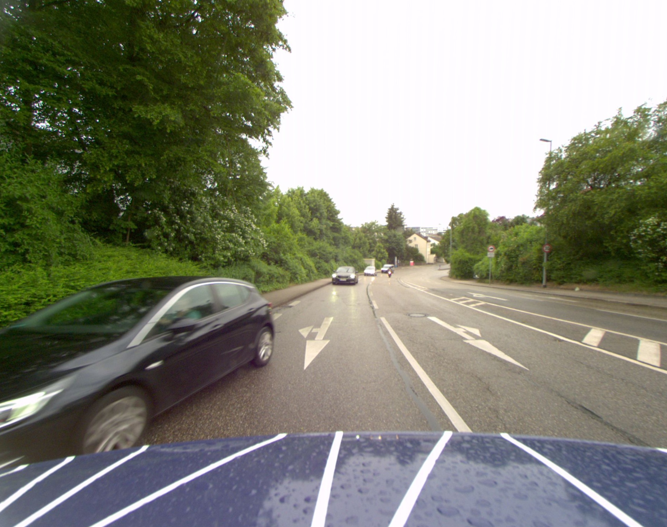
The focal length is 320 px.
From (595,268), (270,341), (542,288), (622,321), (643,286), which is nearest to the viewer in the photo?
(270,341)

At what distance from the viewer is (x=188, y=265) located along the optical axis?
11520 millimetres

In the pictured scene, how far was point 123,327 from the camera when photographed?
4318 mm

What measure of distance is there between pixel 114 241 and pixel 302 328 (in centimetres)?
738

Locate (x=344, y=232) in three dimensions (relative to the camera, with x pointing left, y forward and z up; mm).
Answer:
(-2372, 67110, 6289)

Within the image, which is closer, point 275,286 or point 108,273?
point 108,273

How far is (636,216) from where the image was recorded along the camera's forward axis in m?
15.5

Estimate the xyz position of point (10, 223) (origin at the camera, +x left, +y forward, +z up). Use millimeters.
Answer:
(5983, 6111, 740)

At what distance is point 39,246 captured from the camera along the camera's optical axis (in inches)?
249

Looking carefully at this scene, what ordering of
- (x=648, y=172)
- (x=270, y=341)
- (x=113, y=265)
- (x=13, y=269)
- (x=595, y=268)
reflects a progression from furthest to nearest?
(x=595, y=268) → (x=648, y=172) → (x=113, y=265) → (x=13, y=269) → (x=270, y=341)

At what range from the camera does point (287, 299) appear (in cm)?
1456

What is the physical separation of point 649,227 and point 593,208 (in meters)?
3.02

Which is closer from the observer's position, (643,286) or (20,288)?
(20,288)

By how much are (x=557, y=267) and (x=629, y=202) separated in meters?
7.27

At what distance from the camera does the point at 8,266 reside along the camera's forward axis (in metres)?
5.82

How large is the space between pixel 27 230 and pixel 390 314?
942 centimetres

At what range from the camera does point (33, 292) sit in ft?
18.3

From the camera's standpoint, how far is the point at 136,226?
12239 millimetres

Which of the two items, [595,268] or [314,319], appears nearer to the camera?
[314,319]

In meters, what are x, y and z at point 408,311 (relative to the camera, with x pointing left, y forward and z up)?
(-2.74, 11.71, -1.78)

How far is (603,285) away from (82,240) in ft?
75.3

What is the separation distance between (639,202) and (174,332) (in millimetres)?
19954

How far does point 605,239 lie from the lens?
57.9 feet
